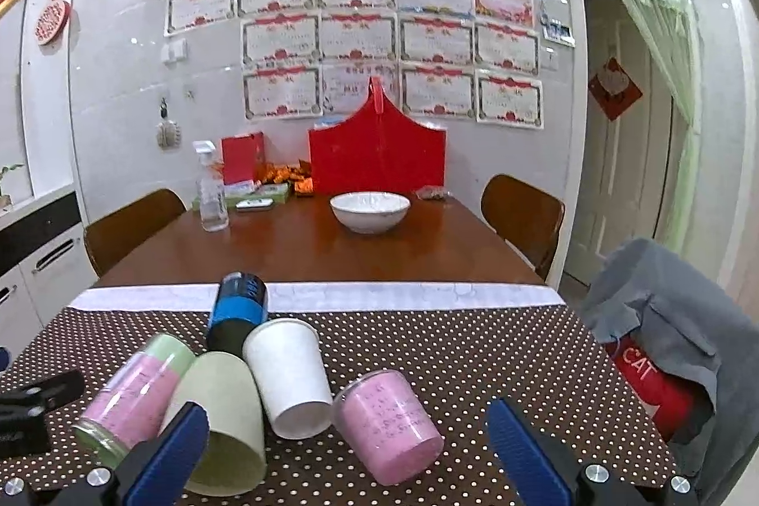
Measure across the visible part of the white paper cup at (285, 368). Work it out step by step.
Physical size ≈ 10.7 cm
Edges: (273, 319), (303, 438)
Size in the image = √((303 - 273)² + (438 - 319)²) = 123 px
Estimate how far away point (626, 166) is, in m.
1.421
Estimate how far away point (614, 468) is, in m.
0.211
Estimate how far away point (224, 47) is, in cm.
91.0
